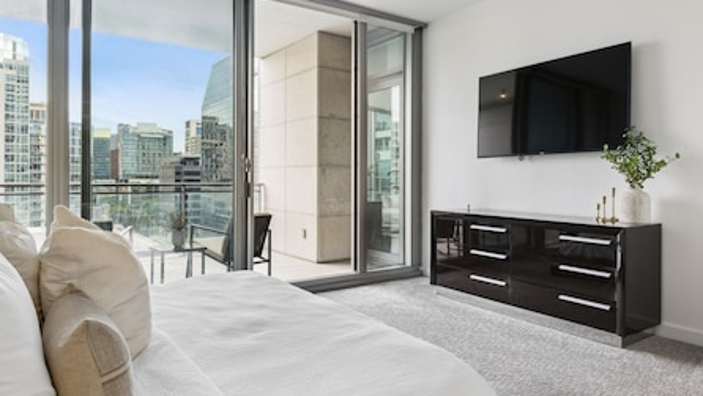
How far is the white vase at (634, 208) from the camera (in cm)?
331.1
